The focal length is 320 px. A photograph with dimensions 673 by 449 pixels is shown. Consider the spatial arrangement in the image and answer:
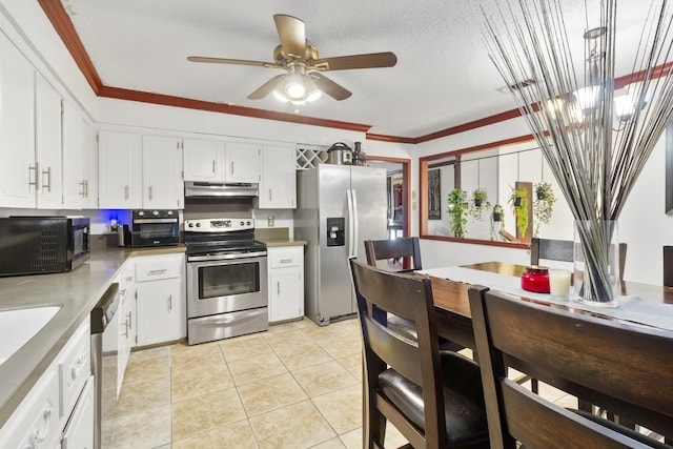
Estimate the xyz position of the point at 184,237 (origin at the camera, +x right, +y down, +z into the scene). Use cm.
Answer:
(-161, 13, 337)

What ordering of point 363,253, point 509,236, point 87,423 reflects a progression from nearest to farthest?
point 87,423 → point 363,253 → point 509,236

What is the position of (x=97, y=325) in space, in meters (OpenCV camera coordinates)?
(-1.02, 0.43, 1.36)

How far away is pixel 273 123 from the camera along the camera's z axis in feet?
12.1

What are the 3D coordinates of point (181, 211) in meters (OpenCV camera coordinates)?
(-1.69, -0.14, 3.46)

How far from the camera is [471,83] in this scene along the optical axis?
9.52ft

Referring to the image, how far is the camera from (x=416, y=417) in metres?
1.01

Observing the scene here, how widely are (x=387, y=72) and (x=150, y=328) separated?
3070 mm

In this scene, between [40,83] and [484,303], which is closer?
[484,303]

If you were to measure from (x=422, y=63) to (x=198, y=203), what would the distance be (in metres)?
2.67

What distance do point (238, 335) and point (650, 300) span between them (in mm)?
3072

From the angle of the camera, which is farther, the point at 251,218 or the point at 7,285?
the point at 251,218

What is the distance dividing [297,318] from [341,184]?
1.59 meters

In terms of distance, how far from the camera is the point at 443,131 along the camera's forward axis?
4.41 meters

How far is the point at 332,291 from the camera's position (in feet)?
11.7

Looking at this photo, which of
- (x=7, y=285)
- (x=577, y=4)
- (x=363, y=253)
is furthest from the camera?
(x=363, y=253)

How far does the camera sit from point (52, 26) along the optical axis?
72.8 inches

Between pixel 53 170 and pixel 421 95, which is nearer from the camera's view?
pixel 53 170

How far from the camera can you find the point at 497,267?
2.07m

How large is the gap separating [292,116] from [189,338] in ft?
8.61

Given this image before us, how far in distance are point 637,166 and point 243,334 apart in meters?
3.20

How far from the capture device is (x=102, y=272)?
6.05 feet

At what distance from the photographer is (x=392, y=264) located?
6160 millimetres
